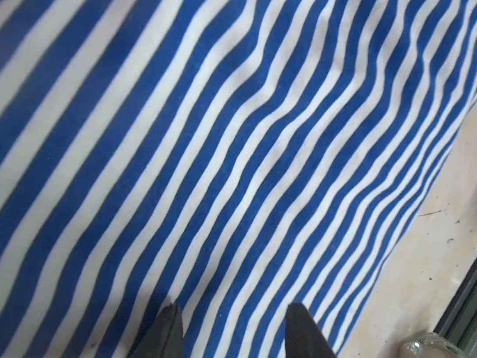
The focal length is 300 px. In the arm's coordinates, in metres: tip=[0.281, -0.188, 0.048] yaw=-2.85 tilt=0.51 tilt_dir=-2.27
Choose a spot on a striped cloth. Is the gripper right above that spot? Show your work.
Striped cloth: pixel (180, 125)
Spot straight below the gripper: (199, 279)
Gap right in the image: about -0.010 m
Gap up in the image: about 0.060 m
Image right, in the arm's axes = (cos(yaw), sin(yaw)) = (cos(-2.85), sin(-2.85)) = (-0.958, -0.287)
Image up, in the arm's axes = (-sin(yaw), cos(yaw)) = (0.287, -0.958)
Move = gap right * image right + gap up * image up = -0.010 * (-0.958, -0.287) + 0.060 * (0.287, -0.958) = (0.027, -0.055) m
Goal = tip + move = (0.281, -0.188) + (0.027, -0.055) = (0.308, -0.243) m
Length of the move = sqrt(0.027^2 + (-0.055)^2) = 0.061 m
Lined up (within 0.02 m)? 0.061 >= 0.02, so no
